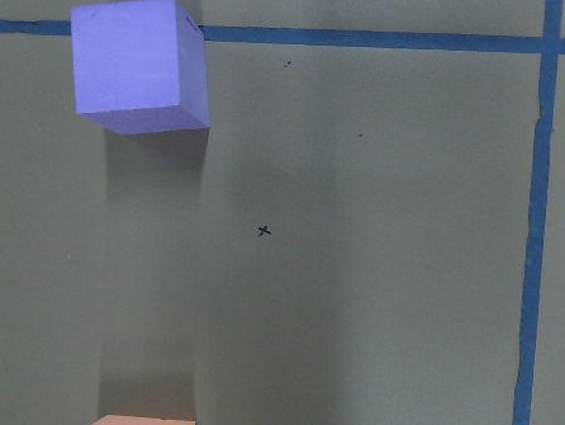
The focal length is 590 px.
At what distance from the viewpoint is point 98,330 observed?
384mm

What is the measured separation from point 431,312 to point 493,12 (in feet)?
0.62

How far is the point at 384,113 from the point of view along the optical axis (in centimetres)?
36.6

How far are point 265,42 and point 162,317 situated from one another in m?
0.19

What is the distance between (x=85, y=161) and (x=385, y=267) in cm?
20.7

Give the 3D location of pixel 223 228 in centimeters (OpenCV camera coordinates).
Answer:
(-3.8, 1.1, 37.6)

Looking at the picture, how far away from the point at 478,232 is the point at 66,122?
0.901 feet

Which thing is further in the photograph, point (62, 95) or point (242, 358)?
point (62, 95)

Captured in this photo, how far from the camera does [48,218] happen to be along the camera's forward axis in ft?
1.29

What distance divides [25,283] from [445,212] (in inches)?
10.89

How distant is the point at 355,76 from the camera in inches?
14.57

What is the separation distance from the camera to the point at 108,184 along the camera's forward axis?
0.39 meters

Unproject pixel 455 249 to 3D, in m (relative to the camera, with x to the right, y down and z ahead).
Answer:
(0.106, 0.023, 0.355)

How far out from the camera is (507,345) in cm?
34.7

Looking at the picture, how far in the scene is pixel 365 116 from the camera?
36.8 centimetres

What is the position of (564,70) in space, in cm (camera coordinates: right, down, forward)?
(17.0, -8.6, 35.2)

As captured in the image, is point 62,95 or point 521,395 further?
point 62,95

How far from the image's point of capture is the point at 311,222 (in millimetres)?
368

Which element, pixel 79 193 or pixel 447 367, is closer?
pixel 447 367

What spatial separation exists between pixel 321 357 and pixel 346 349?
0.055 ft

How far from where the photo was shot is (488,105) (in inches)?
14.06
